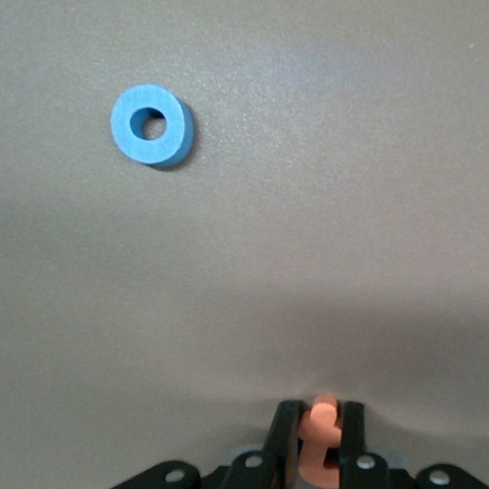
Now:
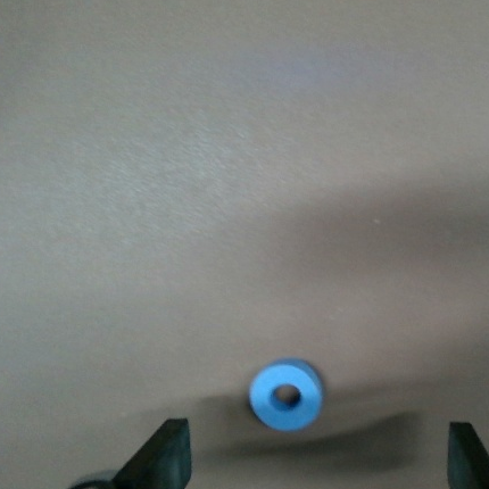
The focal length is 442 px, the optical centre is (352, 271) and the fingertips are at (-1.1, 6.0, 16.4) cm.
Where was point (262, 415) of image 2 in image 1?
[116, 130]
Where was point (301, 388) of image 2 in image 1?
[169, 120]
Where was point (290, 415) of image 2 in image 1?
[145, 143]
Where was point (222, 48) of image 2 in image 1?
out of view
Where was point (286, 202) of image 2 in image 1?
out of view
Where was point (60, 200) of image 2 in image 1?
out of view
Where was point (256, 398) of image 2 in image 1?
[119, 110]
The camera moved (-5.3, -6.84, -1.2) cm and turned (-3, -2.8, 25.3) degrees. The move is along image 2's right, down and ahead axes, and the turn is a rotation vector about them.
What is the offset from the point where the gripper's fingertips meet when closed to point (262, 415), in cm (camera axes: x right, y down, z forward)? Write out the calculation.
Same point in image 1: (116, 130)
Lens distortion: small
Without the rotation = (116, 130) rotated by (3, 2.8, -25.3) degrees = (98, 218)
Shift in y = 218 - 415 = -197 px
Pixels from centre = 218 - 271 = -53 px
Depth = (focal length · move down - pixels from centre · move ahead) / shift = (442 · (-6.84) - (-53) · (-1.2)) / (-197) = (-3023.28 - 63.6) / (-197) = -3086.88 / (-197) = 15.7 cm
Right of the camera = (x - centre x) · depth / focal length = (262 - 352) · 15.7 / 442 = -3.2 cm
Down from the camera = (y - centre y) · depth / focal length = (415 - 271) · 15.7 / 442 = 5.1 cm
Offset = (right, down, depth) - fingertips = (-3.2, 5.1, 15.7) - (-1.1, 6.0, 16.4) = (-2.1, -0.9, -0.7) cm
Would closing now pinch that exact spot? maybe
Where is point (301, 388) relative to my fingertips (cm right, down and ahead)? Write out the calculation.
Same point in image 1: (169, 120)
Lens distortion: small
Without the rotation = (169, 120) rotated by (3, 2.8, -25.3) degrees = (140, 186)
Shift in y = 186 - 388 = -202 px
Pixels from centre = 186 - 271 = -85 px
Depth = (focal length · move down - pixels from centre · move ahead) / shift = (442 · (-6.84) - (-85) · (-1.2)) / (-202) = (-3023.28 - 102) / (-202) = -3125.28 / (-202) = 15.5 cm
Right of the camera = (x - centre x) · depth / focal length = (301 - 352) · 15.5 / 442 = -1.8 cm
Down from the camera = (y - centre y) · depth / focal length = (388 - 271) · 15.5 / 442 = 4.1 cm
Offset = (right, down, depth) - fingertips = (-1.8, 4.1, 15.5) - (-1.1, 6.0, 16.4) = (-0.7, -1.9, -0.9) cm
Would closing now pinch that exact spot? no
